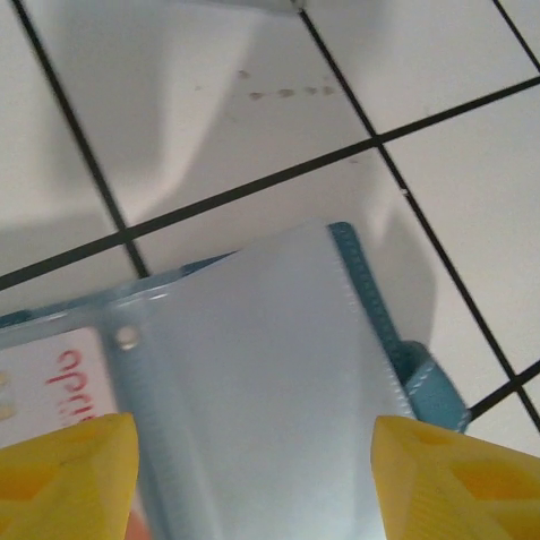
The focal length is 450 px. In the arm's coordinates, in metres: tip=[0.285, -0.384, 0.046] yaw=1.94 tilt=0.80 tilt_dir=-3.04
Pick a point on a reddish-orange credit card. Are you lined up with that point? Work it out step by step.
Reddish-orange credit card: at (0, 385)
Where the gripper would land, going straight down: (218, 430)
Error right in the picture ≈ -0.057 m
Error up in the picture ≈ 0.011 m
Picture right, in the arm's axes = (cos(yaw), sin(yaw)) = (cos(1.94), sin(1.94)) = (-0.361, 0.933)
Picture up, in the arm's axes = (-sin(yaw), cos(yaw)) = (-0.933, -0.361)
Move = error right × picture right + error up × picture up = -0.057 × (-0.361, 0.933) + 0.011 × (-0.933, -0.361) = (0.010, -0.057) m
Target = tip + move = (0.285, -0.384) + (0.010, -0.057) = (0.295, -0.441) m
Distance to move = √(0.010² + (-0.057)²) = 0.058 m
Lined up (within 0.02 m)? 0.058 ≥ 0.02, so no
